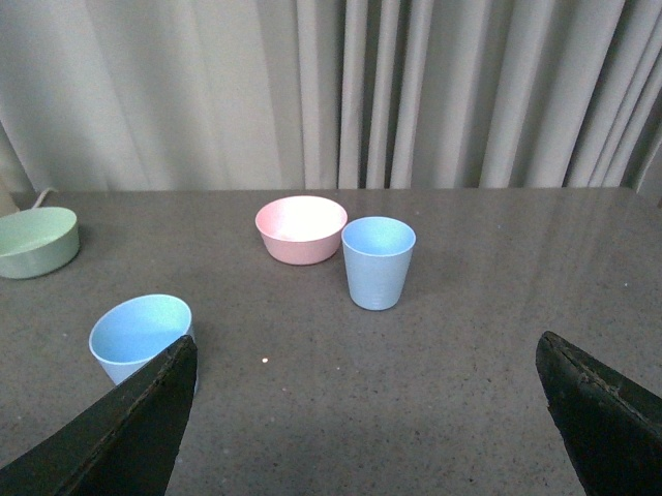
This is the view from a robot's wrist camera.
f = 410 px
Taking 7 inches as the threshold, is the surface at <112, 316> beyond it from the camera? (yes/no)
Yes
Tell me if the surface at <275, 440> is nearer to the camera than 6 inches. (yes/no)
No
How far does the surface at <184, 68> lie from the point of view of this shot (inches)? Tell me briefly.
Roughly 24.3 inches from the viewpoint.
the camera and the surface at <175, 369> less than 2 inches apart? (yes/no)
No
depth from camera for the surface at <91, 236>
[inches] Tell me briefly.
23.4 inches.
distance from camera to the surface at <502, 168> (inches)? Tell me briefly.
Depth: 27.6 inches.
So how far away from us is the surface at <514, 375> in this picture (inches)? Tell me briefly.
Close to 14.9 inches.
